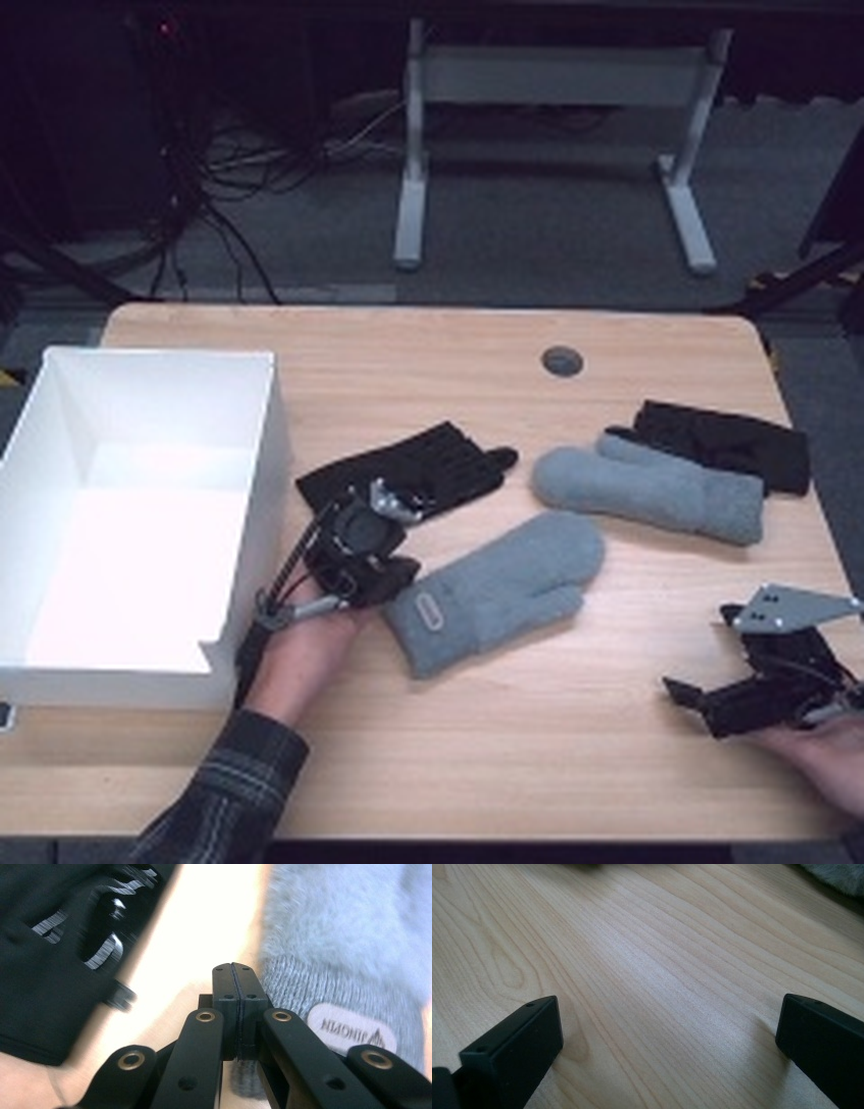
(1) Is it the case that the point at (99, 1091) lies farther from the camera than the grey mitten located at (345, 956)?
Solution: nope
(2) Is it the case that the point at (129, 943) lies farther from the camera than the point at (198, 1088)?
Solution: yep
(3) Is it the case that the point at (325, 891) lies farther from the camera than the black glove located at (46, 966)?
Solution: yep
